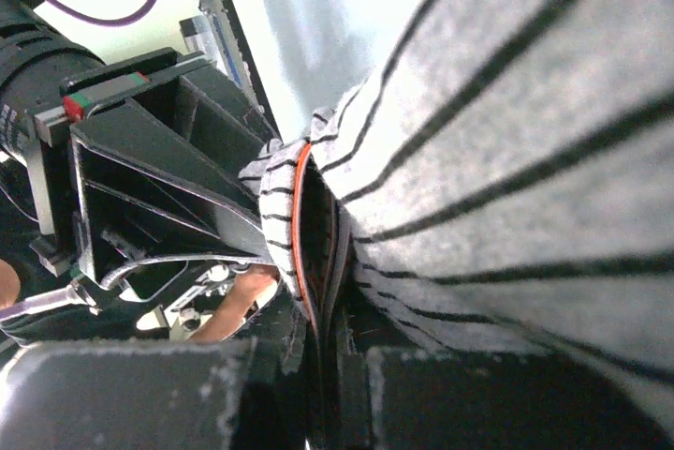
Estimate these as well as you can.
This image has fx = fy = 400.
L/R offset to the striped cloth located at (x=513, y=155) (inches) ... 1.0 right
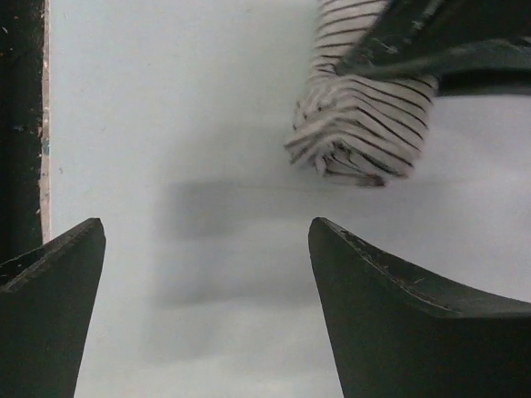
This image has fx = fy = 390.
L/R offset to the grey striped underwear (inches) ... 2.7 right
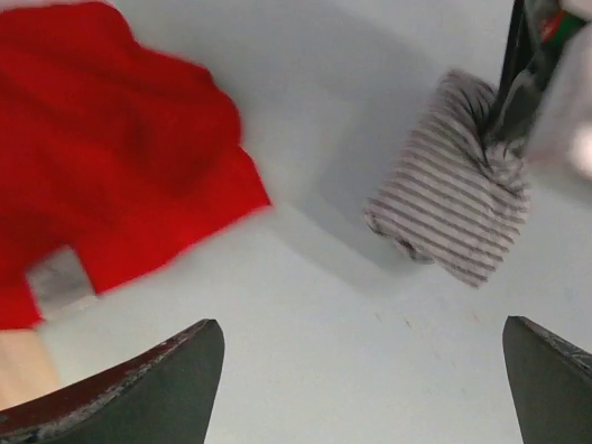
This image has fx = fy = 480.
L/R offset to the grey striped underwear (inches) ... 1.7 right
